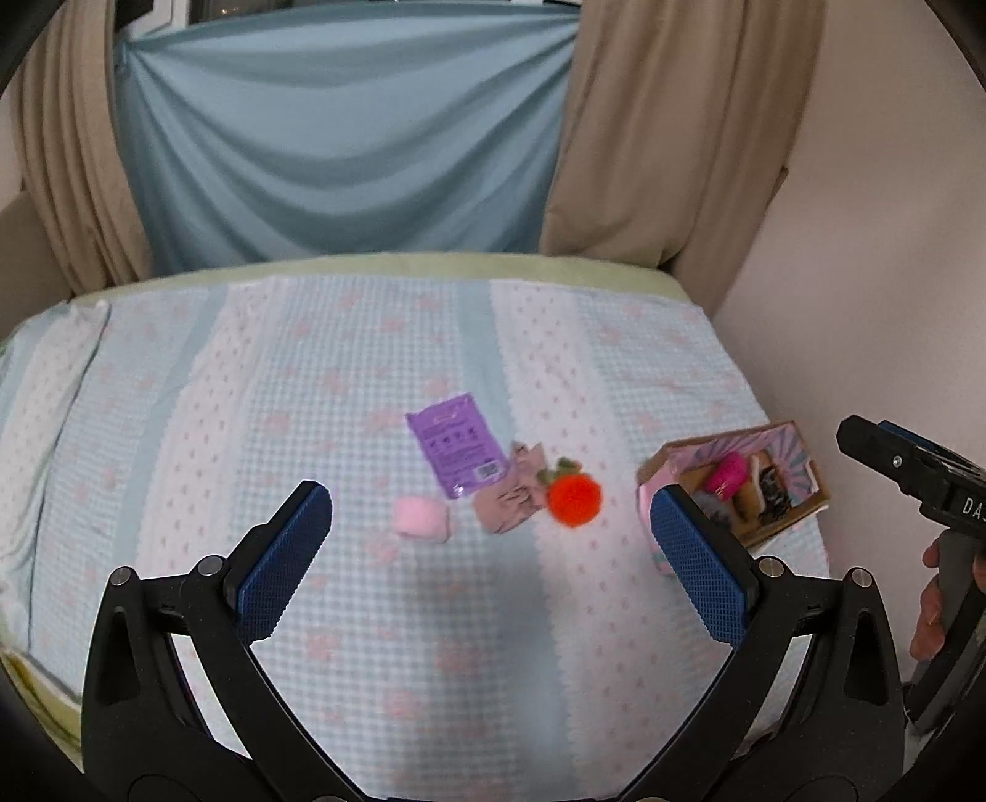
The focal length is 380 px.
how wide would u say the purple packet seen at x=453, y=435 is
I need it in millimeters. 104 millimeters or so.
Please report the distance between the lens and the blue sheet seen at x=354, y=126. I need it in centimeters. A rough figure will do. 66 centimeters.
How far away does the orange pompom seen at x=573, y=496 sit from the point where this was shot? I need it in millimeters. Roughly 494 millimeters.
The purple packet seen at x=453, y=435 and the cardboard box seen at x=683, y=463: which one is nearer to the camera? the cardboard box
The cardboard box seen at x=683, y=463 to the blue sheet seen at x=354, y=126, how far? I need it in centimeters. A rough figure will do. ~91 centimeters
